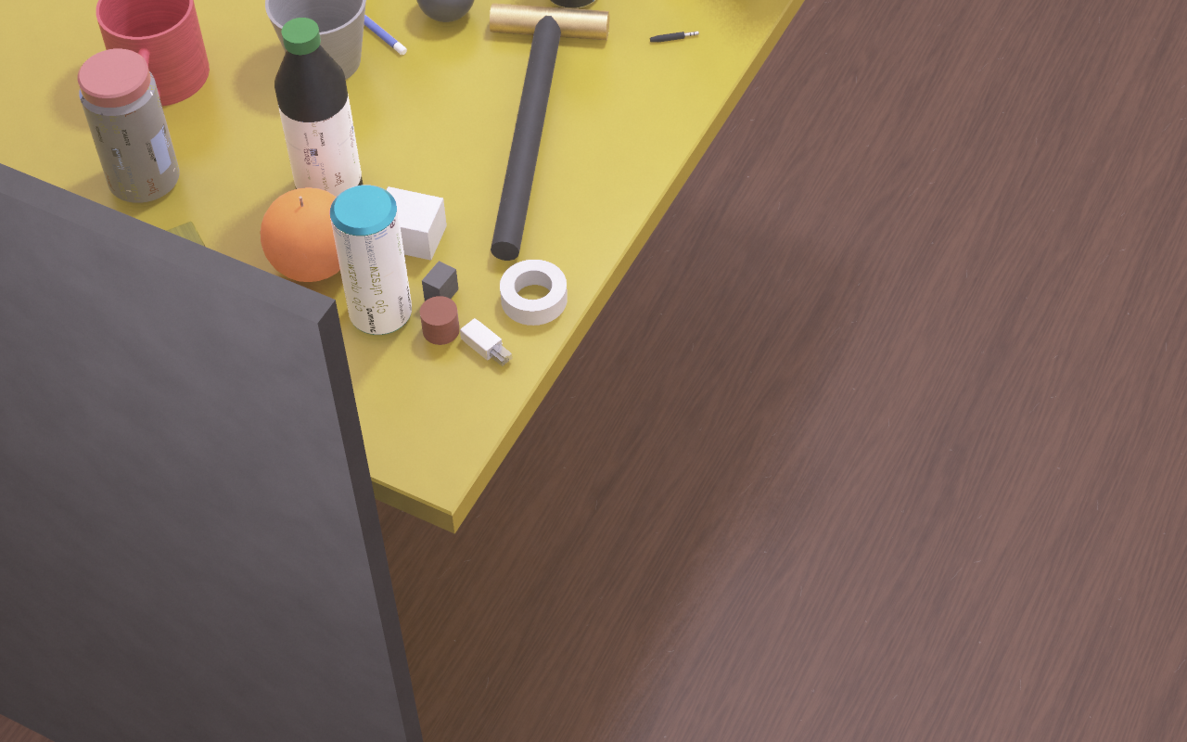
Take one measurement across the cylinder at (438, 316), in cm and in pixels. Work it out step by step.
True span ≈ 4.0 cm
Edge pixels: (436, 296), (442, 344)
Span in the image = sqrt((442 - 436)^2 + (344 - 296)^2) = 48 px
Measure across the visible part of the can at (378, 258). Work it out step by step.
True span ≈ 5.2 cm
Edge pixels: (340, 265), (404, 254)
Span in the image = sqrt((404 - 340)^2 + (265 - 254)^2) = 65 px
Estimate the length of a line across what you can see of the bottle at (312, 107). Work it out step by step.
True span ≈ 5.8 cm
Edge pixels: (280, 114), (349, 100)
Span in the image = sqrt((349 - 280)^2 + (114 - 100)^2) = 70 px
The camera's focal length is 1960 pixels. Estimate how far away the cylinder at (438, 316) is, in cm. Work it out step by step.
Distance = focal length * true span / span in the image = 1960 * 4.0 / 48 = 163.3 cm
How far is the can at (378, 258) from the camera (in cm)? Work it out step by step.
Distance = focal length * true span / span in the image = 1960 * 5.2 / 65 = 156.8 cm
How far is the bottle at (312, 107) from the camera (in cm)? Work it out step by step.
Distance = focal length * true span / span in the image = 1960 * 5.8 / 70 = 162.4 cm
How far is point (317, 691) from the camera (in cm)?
160.4
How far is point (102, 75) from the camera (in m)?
1.632
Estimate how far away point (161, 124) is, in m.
1.676
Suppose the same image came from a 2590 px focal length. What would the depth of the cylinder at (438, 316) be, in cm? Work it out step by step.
Distance = focal length * true span / span in the image = 2590 * 4.0 / 48 = 215.8 cm
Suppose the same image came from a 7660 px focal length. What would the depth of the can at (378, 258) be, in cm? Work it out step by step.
Distance = focal length * true span / span in the image = 7660 * 5.2 / 65 = 612.8 cm
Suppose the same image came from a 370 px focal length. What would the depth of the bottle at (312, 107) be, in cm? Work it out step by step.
Distance = focal length * true span / span in the image = 370 * 5.8 / 70 = 30.7 cm
